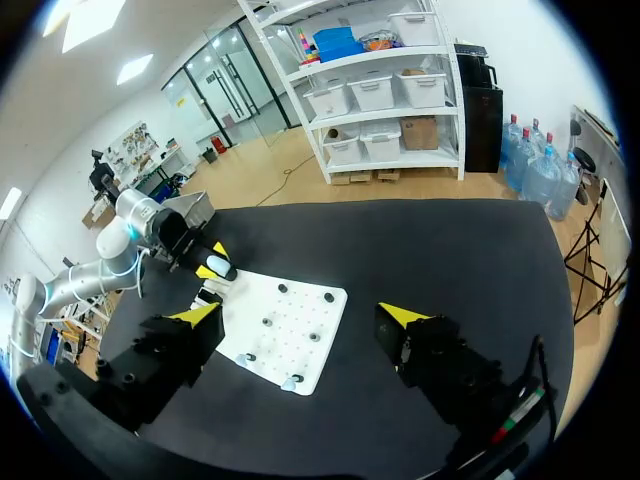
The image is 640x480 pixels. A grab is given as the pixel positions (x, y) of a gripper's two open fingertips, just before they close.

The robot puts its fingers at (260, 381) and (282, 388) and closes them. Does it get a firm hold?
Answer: No

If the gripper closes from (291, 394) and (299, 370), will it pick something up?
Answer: Yes

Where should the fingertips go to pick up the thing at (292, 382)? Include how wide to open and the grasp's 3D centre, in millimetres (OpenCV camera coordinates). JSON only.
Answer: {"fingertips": [[283, 380], [309, 385]], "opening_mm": 35, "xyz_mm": [-14, 184, 213]}

